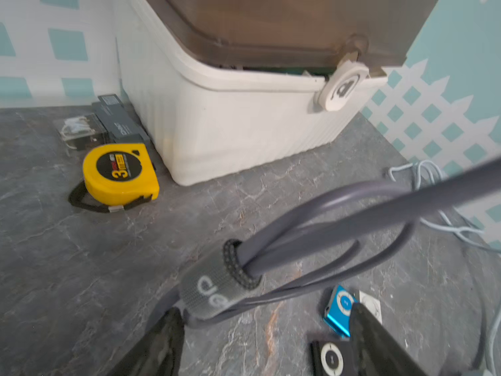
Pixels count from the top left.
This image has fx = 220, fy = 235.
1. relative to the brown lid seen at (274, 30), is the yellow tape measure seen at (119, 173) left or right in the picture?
left
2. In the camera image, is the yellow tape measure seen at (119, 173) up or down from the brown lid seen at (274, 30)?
down
